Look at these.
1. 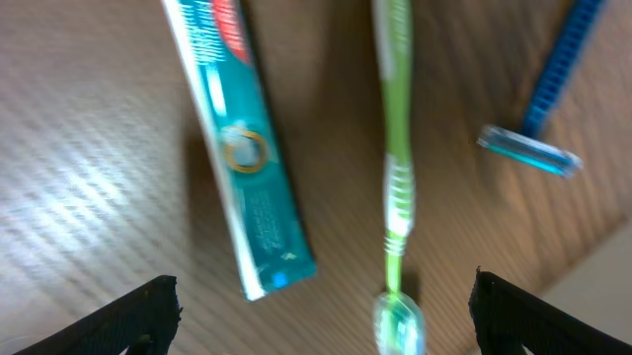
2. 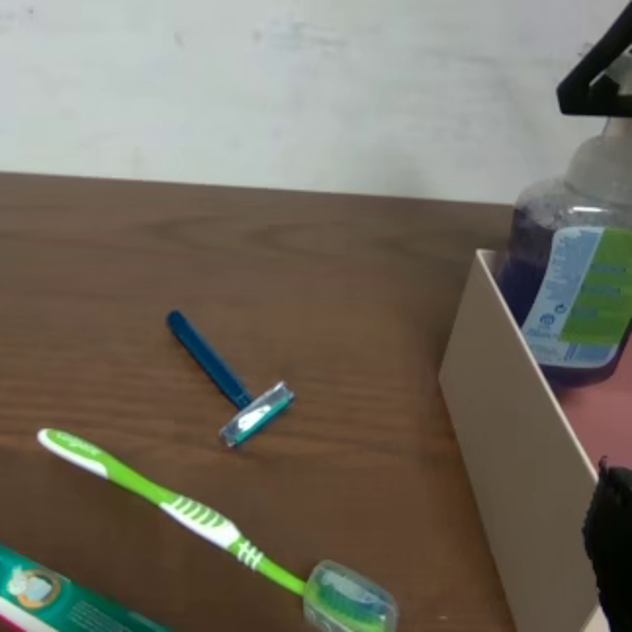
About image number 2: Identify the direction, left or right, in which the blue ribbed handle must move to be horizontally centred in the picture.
right
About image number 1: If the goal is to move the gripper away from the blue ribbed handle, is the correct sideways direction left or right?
left
